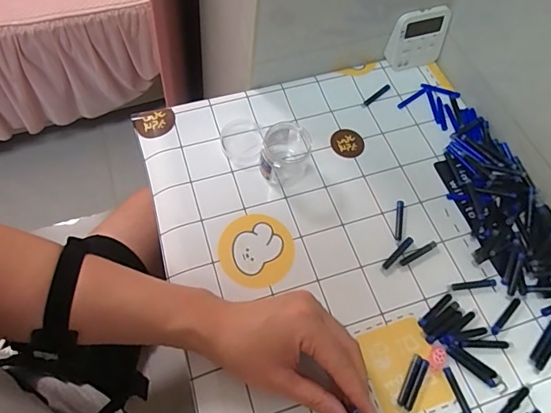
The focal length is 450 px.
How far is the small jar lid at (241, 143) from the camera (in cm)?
53.8
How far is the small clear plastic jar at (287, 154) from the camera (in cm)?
50.5
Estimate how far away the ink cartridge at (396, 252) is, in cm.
47.1
